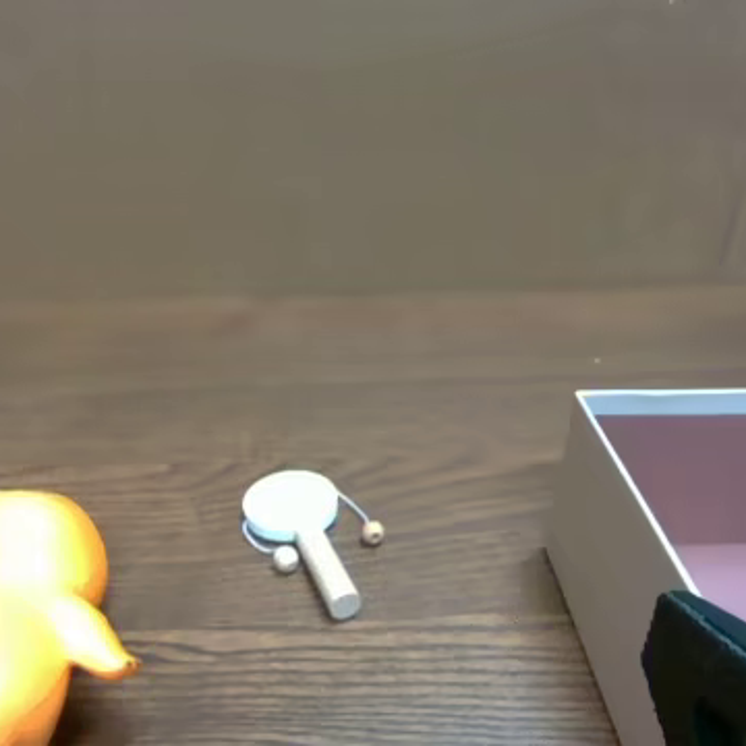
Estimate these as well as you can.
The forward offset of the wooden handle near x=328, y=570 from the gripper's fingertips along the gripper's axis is 6.4 inches.
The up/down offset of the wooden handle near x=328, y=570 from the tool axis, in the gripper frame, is 5.5 inches down.
